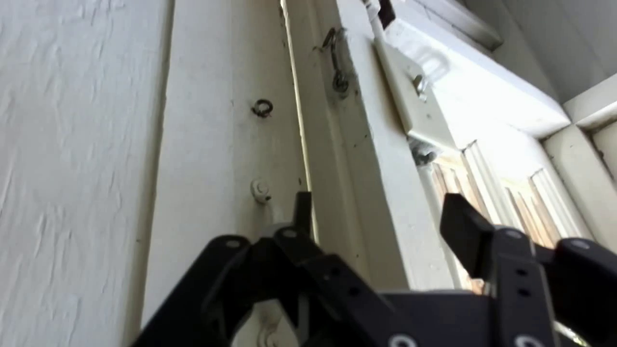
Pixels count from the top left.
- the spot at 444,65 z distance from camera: 0.43 meters
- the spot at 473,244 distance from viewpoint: 0.13 meters
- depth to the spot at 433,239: 0.23 meters
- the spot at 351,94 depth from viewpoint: 0.27 meters
